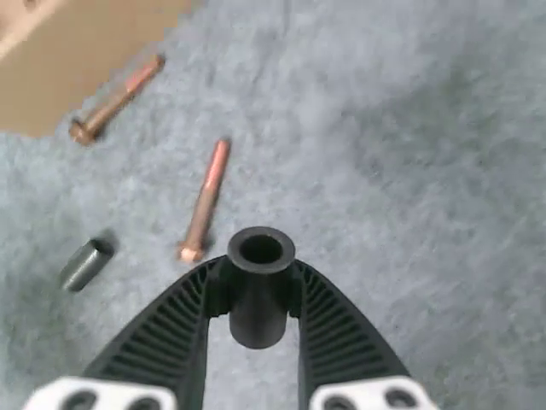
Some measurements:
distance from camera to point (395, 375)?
Around 8.1 centimetres.
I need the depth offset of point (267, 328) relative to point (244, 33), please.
Around -11.5 centimetres.
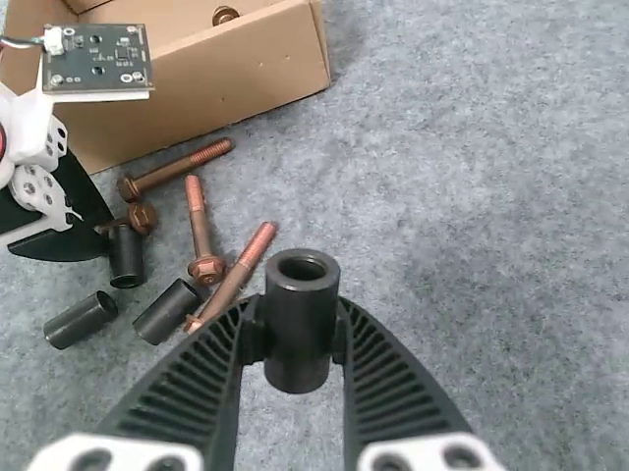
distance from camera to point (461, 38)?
Around 29.3 centimetres.
